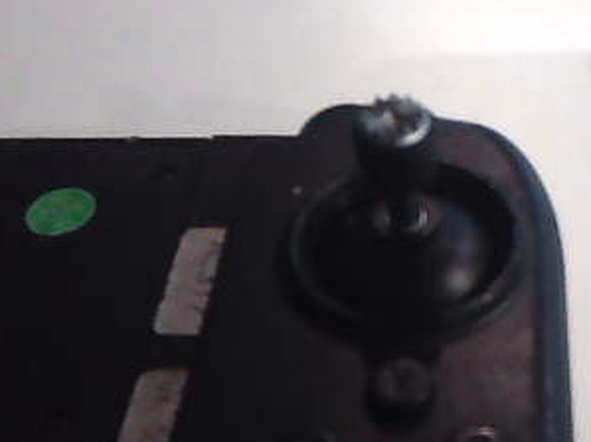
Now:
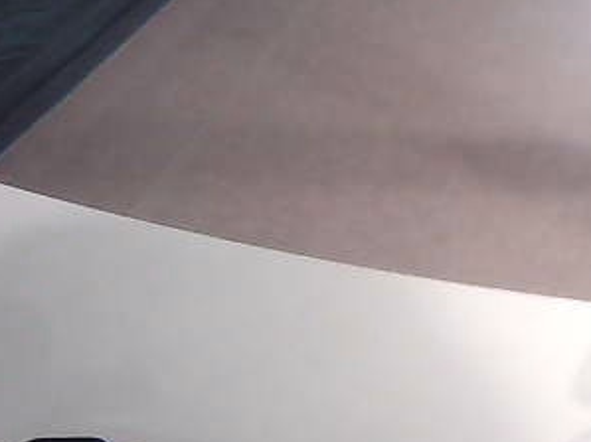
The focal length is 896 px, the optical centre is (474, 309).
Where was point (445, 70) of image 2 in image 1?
out of view
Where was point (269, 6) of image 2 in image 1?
out of view
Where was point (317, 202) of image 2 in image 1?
out of view
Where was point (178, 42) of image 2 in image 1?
out of view
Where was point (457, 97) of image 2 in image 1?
out of view
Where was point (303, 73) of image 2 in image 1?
out of view
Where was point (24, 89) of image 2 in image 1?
out of view
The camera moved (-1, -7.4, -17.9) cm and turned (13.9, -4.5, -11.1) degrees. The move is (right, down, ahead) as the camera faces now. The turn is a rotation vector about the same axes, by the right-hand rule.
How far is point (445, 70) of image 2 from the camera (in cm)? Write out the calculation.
Match in image 1: out of view, so can't triangulate
Estimated depth ≈ 196.4 cm
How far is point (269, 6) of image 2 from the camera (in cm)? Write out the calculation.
Match in image 1: out of view, so can't triangulate
Estimated depth ≈ 214.9 cm
